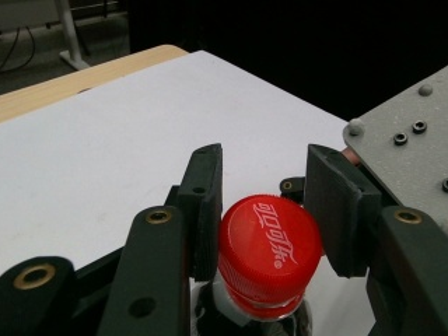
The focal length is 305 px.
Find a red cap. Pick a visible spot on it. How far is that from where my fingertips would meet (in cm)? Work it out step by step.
Where the fingertips would meet: pixel (269, 188), depth ≈ 11.4 cm
Red cap: pixel (269, 255), depth ≈ 8.7 cm
Forward = object depth - fingertip depth = 8.7 - 11.4 = -2.7 cm
Right of the fingertips ≈ -0.2 cm
Down from the fingertips ≈ 1.7 cm
Distance = √(forward² + right² + down²) = √((-2.7)² + (-0.2)² + 1.7²) = 3.2 cm
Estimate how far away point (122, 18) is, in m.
2.18
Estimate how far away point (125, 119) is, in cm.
43.3
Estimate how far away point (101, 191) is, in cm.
34.2
